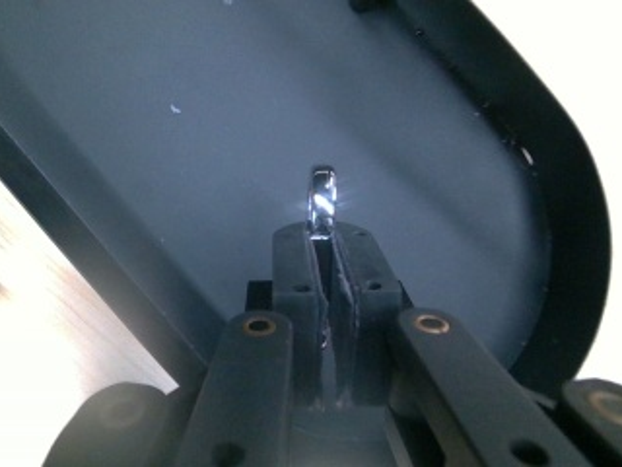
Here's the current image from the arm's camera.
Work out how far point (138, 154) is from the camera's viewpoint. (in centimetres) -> 15.9 centimetres
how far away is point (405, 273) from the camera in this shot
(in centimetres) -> 16.8 centimetres
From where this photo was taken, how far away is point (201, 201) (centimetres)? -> 16.1 centimetres
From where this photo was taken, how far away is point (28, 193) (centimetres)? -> 13.7 centimetres
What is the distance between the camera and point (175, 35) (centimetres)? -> 16.2 centimetres
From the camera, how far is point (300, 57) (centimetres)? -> 16.6 centimetres
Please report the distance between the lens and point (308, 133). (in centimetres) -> 16.6 centimetres
